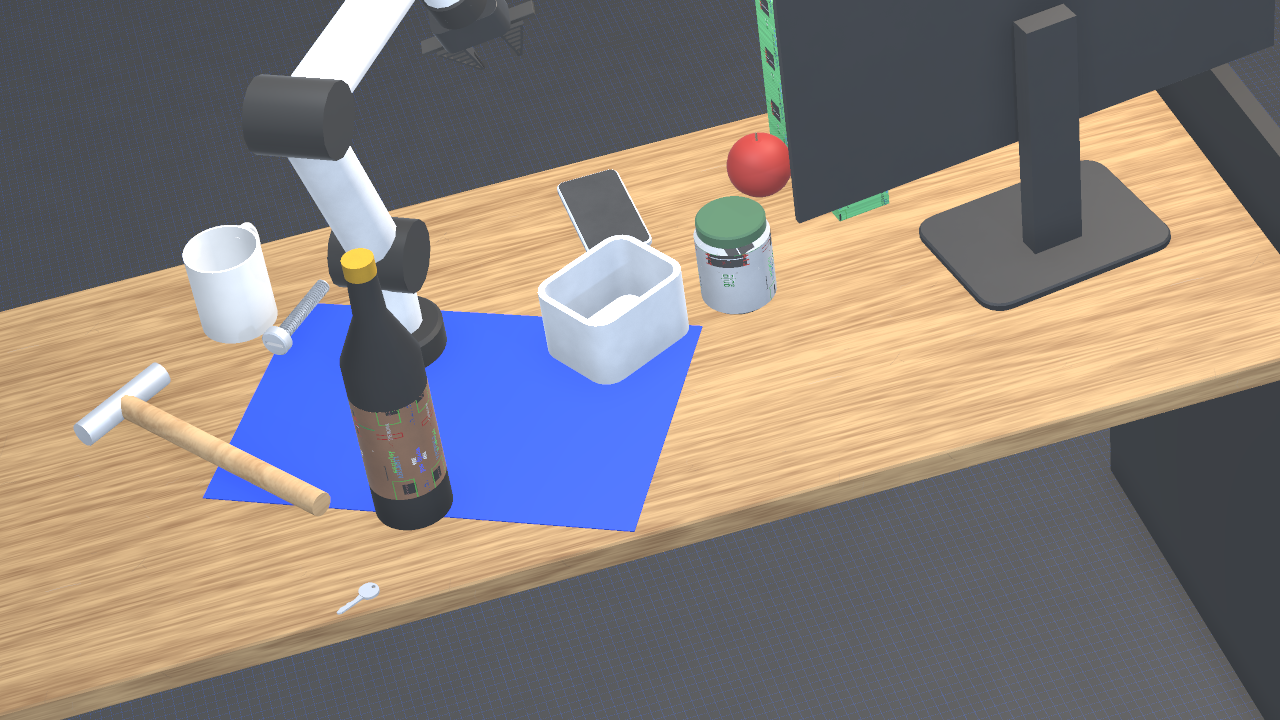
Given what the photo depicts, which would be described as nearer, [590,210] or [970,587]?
[590,210]

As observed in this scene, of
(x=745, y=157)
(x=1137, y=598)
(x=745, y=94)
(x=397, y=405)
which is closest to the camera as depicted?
(x=397, y=405)

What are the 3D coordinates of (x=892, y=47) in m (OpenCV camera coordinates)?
(0.240, -0.297, 2.718)

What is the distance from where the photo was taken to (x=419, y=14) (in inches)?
185.05

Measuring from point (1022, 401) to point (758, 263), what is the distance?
1.006 ft

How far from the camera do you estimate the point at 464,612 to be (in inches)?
142.69

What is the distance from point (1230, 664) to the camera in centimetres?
340.3

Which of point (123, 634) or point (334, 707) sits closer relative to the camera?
point (123, 634)

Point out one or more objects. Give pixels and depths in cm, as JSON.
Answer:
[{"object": "key", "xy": [364, 593], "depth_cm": 266.4}, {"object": "mug", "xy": [230, 283], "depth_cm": 292.8}]

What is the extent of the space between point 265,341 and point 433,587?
41.2 centimetres

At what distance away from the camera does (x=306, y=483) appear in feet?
9.053

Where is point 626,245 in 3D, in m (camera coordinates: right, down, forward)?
(-0.014, -0.116, 2.911)

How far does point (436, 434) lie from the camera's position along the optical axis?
105.80 inches

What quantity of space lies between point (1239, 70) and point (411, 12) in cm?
134.6

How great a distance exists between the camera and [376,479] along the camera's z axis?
2.694m

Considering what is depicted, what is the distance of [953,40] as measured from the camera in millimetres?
2745

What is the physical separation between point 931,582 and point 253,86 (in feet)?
4.258

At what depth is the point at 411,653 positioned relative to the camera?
358.0cm
